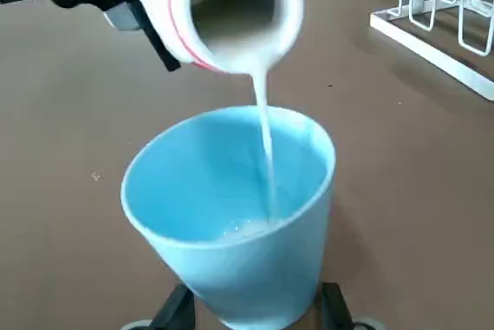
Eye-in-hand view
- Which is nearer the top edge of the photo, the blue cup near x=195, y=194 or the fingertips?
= the blue cup near x=195, y=194
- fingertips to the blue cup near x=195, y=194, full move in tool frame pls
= left by 1.2 inches, up by 1.8 inches and forward by 0.2 inches
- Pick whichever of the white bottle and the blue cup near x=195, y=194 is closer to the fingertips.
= blue cup
